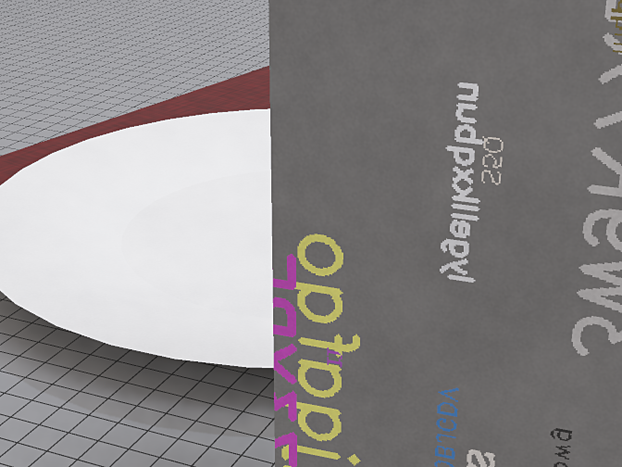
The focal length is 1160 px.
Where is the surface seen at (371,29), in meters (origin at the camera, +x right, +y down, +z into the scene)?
(0.011, -0.038, 0.218)

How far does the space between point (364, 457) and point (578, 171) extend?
8.3 cm

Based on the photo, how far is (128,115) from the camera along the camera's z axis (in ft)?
2.097

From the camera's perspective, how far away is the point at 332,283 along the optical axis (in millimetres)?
242

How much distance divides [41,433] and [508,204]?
0.189 m

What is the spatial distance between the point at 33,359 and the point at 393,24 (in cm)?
22.4

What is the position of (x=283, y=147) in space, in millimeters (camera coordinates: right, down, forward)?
(-5, -17, 234)

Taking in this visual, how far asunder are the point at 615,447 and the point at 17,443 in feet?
0.620

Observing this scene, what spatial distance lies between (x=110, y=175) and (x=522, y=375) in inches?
12.66

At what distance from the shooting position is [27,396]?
37.2 cm

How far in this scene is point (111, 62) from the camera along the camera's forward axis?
0.740 m

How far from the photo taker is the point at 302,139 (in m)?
0.232

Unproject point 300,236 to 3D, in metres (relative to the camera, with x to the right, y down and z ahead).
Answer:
(-0.002, 0.001, 0.240)

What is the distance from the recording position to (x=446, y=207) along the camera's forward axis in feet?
0.743

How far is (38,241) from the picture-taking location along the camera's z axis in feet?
1.485

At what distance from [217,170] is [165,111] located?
11.5 cm

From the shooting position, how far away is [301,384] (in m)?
0.254

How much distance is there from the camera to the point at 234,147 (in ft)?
1.839
